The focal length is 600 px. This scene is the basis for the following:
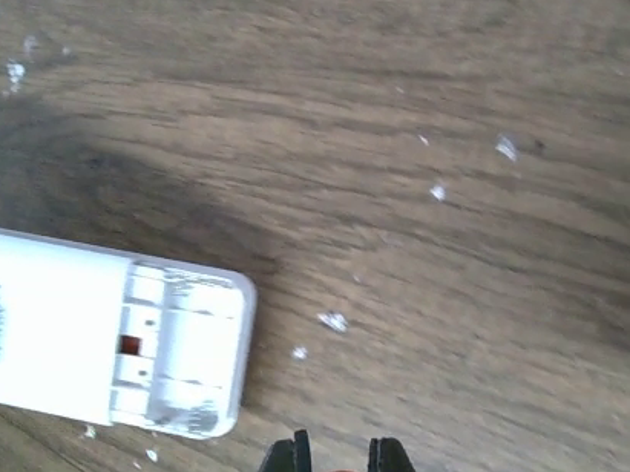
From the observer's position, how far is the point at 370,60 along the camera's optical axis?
195 mm

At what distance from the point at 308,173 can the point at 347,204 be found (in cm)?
1.8

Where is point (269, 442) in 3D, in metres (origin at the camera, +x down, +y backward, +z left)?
(0.069, -0.199, 0.015)

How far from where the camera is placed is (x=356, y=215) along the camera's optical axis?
0.630 feet

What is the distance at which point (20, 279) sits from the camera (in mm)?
188

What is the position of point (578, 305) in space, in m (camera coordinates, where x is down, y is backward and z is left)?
(0.019, -0.156, -0.072)

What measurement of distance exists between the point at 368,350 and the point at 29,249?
110mm

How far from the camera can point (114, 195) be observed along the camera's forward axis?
245 mm

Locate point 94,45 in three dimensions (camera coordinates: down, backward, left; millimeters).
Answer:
(-80, -260, 92)

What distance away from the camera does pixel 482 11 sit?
179 mm

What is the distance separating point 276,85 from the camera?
0.212 meters

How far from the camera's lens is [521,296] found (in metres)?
0.164

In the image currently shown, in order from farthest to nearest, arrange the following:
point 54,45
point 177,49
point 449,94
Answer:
point 54,45 > point 177,49 > point 449,94

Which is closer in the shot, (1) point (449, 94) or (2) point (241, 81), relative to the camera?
(1) point (449, 94)

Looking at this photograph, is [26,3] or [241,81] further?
[26,3]

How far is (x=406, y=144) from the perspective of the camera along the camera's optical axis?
18.6cm

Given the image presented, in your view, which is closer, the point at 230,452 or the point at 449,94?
the point at 449,94

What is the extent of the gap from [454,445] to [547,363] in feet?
0.119

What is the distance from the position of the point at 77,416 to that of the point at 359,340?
90 millimetres

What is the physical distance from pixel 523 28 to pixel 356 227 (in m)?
0.077

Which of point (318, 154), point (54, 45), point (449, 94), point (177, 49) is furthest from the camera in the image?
point (54, 45)

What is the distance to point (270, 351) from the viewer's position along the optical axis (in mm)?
202

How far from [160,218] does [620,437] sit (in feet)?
0.564
